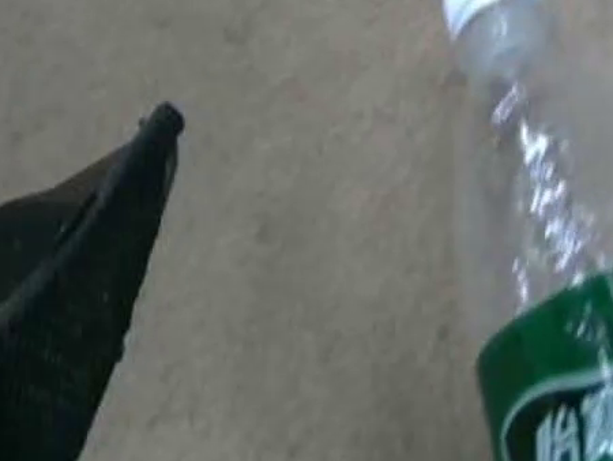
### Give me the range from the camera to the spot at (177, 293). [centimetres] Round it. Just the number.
21

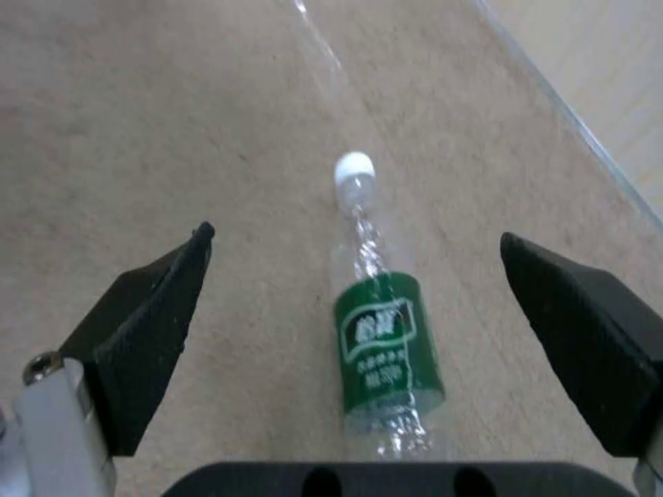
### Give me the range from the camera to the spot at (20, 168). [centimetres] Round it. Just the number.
17

